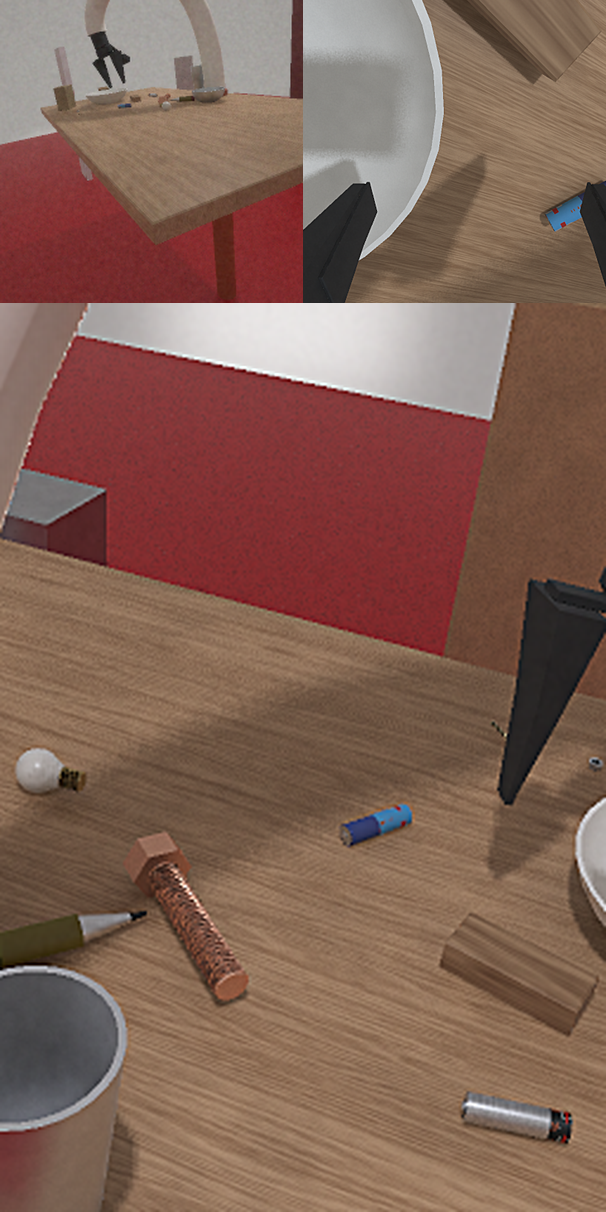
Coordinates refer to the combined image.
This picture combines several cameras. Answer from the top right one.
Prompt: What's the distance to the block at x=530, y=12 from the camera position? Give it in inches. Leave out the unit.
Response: 5.0

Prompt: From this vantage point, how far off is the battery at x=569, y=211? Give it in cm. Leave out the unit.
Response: 19.8

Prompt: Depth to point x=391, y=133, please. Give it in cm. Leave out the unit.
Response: 14.3

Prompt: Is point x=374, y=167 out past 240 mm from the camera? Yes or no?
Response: No

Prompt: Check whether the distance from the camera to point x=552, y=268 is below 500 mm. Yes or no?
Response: Yes

